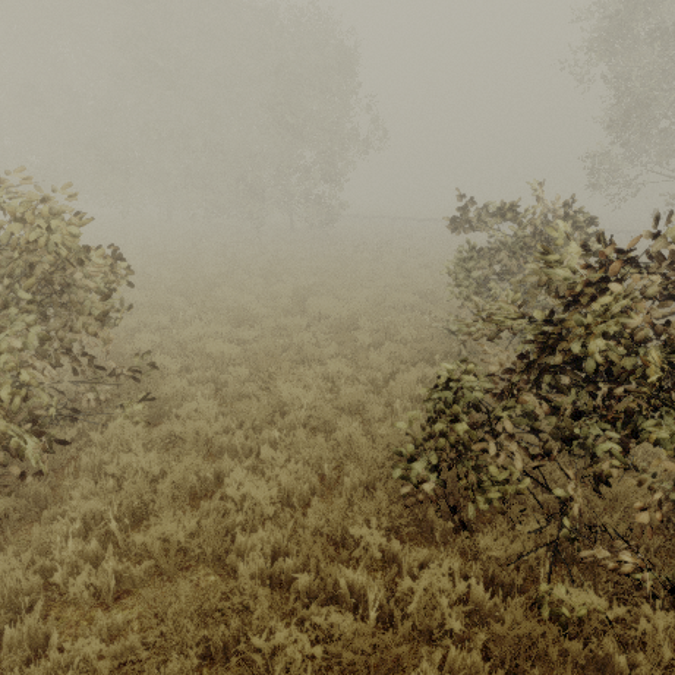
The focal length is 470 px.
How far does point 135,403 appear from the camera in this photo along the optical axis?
671 cm

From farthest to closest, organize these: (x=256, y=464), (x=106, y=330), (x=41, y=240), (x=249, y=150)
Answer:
(x=249, y=150)
(x=106, y=330)
(x=256, y=464)
(x=41, y=240)

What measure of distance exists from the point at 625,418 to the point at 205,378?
6.35m

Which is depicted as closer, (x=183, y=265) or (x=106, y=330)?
(x=106, y=330)

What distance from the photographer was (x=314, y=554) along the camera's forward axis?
4411mm

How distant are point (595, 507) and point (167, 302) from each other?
422 inches

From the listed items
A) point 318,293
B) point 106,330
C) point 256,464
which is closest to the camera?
point 256,464

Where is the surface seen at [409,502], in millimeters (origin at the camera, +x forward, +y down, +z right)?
(4872, 1686, 727)

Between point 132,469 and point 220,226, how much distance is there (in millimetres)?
26472

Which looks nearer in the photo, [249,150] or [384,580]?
[384,580]

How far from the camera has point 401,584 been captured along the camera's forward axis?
416 centimetres

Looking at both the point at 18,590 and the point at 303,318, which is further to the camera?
the point at 303,318

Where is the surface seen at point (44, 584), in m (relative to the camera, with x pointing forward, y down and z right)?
(4.41, 2.33, -2.78)

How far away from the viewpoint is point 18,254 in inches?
203

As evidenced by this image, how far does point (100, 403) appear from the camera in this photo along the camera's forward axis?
7220mm

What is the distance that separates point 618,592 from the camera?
4.44m

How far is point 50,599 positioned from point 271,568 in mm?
2025

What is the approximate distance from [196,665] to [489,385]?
3.32 meters

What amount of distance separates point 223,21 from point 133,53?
4.91 m

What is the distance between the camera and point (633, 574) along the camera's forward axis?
4.35m

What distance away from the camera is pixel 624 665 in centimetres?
377

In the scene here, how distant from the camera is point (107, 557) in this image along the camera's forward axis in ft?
14.6

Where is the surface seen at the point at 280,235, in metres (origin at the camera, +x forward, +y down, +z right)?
(27.22, -6.06, -3.39)
